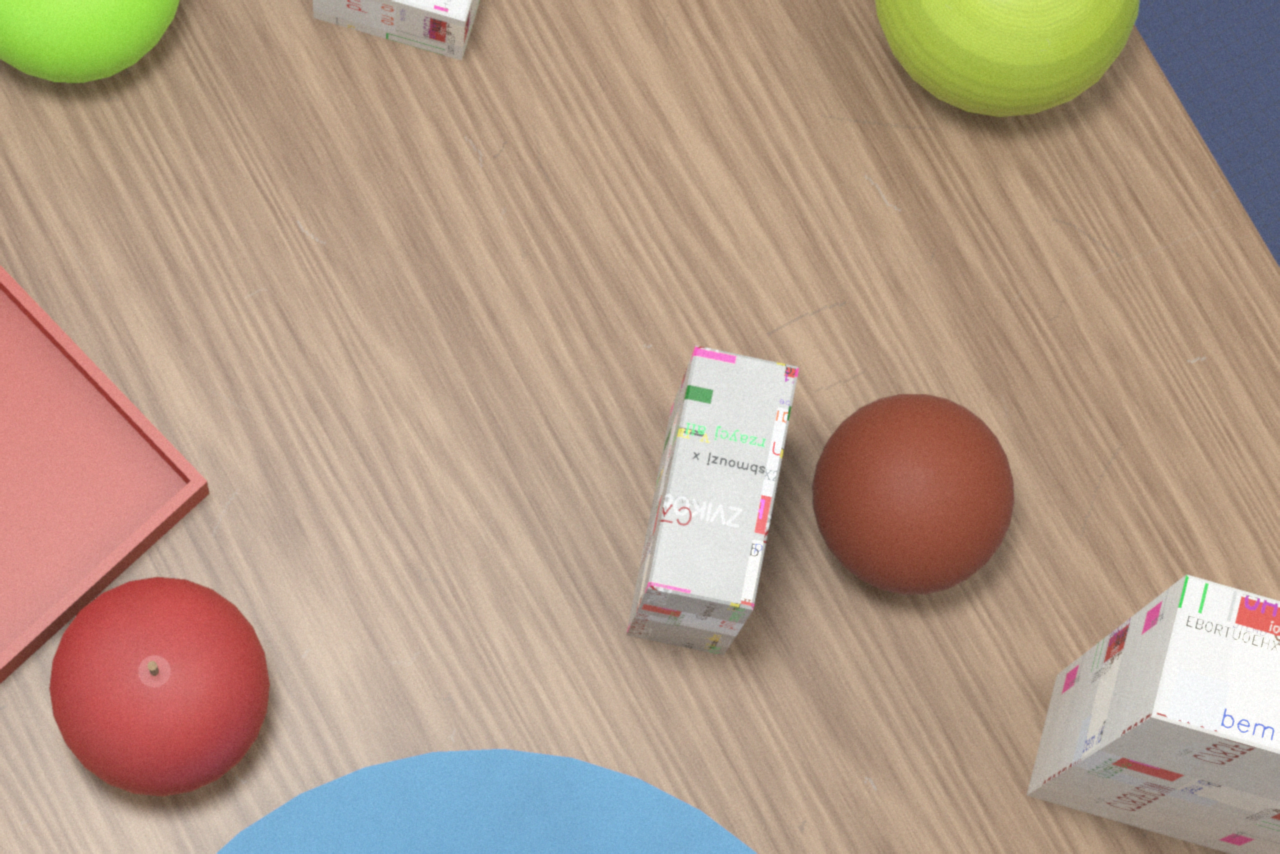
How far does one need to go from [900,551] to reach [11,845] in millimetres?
260

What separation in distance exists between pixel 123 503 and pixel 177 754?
91 millimetres

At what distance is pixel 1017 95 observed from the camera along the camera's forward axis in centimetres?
101.0

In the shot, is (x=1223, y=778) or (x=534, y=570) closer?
(x=1223, y=778)

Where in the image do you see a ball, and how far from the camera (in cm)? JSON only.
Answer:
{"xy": [913, 493], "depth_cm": 97.2}

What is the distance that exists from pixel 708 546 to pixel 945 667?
4.41 inches

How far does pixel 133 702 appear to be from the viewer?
945 mm

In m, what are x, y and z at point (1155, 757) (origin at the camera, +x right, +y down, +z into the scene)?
(0.131, 0.084, 0.901)

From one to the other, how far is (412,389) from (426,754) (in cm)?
11.0

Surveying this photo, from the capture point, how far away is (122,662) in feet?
3.11

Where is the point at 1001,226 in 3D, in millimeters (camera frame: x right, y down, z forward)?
(107, -59, 1049)

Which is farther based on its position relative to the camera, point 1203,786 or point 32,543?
point 32,543

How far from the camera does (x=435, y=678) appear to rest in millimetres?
1007

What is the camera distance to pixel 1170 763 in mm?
903

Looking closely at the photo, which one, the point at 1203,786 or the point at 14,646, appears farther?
the point at 14,646

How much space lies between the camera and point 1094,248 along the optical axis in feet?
3.44

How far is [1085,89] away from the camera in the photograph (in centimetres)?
102.6

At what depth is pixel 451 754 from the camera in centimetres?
98.2
